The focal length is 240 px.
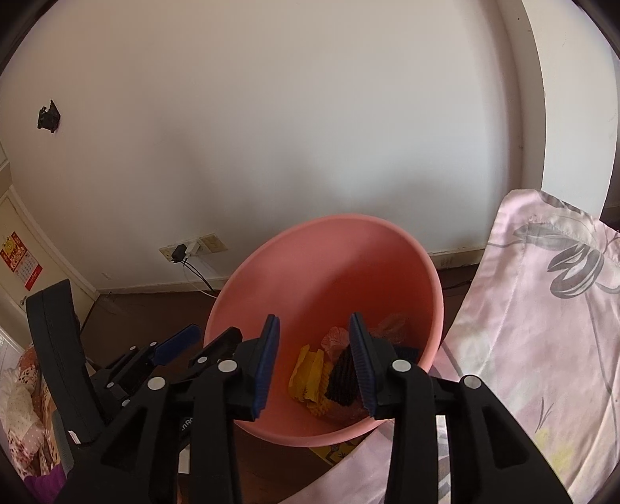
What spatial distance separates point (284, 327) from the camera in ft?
1.029

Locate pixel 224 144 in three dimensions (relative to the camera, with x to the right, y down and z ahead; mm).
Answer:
(-223, -282, 567)

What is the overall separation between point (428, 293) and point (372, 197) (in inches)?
18.98

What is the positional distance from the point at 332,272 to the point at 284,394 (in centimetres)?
17.2

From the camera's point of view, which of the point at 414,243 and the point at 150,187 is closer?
the point at 414,243

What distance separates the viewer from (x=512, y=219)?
186 millimetres

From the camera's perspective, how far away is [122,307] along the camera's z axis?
5.376ft

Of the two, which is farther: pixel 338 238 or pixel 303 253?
pixel 303 253

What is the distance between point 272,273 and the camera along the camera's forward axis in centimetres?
28.9

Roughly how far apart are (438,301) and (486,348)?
57 millimetres

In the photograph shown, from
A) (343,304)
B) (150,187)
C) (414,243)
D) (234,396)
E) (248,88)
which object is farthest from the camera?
(150,187)

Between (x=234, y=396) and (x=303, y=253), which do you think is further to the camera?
(x=303, y=253)

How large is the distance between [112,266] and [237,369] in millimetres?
2003

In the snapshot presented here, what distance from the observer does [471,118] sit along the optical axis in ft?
1.234

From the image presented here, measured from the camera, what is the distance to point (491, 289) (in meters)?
0.158

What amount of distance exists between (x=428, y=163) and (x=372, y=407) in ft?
1.827

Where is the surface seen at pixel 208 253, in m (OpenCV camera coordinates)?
(-0.425, 0.004, 0.963)

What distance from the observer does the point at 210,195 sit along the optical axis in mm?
715

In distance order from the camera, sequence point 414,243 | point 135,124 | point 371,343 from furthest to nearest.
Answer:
point 135,124 → point 414,243 → point 371,343

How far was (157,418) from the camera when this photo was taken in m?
0.050

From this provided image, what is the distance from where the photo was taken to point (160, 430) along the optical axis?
0.046 m

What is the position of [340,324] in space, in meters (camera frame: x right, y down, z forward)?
(0.046, 0.110, 0.357)

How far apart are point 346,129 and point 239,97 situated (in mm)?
255
